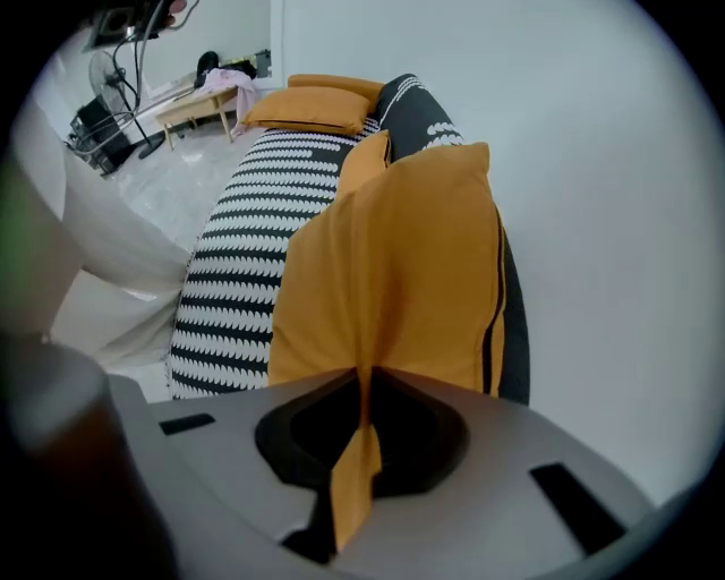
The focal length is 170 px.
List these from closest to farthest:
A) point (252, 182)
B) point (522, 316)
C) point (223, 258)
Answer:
point (522, 316) < point (223, 258) < point (252, 182)

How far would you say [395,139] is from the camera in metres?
0.426

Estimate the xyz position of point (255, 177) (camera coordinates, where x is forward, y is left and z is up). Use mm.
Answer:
(446, 373, 360)

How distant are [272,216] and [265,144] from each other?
0.393 meters

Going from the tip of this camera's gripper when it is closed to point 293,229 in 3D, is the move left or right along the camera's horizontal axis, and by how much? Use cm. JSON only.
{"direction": "left", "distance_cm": 19.3}

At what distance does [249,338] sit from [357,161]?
536 mm

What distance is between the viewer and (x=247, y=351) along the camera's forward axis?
32.6 centimetres

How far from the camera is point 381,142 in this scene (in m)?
0.412

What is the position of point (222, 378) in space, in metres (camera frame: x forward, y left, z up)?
(0.297, 0.340, -0.216)

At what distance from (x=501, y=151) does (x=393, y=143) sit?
36.1cm

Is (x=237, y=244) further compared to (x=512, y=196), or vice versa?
(x=237, y=244)

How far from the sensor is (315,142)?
0.532m

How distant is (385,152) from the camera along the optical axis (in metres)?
0.401

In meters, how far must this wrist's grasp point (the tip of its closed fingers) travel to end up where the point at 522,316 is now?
0.201

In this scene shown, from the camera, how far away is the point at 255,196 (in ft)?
1.400

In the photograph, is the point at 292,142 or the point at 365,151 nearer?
the point at 365,151

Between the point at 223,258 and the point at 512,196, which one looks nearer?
the point at 512,196

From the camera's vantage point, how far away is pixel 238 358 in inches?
12.51

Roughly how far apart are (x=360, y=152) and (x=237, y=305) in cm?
53.1

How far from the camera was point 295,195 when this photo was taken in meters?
0.454

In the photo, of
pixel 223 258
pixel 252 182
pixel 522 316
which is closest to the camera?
pixel 522 316

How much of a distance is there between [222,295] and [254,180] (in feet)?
1.242

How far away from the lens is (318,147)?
527mm

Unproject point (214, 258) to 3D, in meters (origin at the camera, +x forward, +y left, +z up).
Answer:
(0.359, 0.406, 0.073)

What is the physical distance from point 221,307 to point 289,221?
0.282 meters

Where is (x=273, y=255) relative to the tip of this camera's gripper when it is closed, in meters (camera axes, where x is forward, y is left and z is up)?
(0.287, 0.232, 0.131)
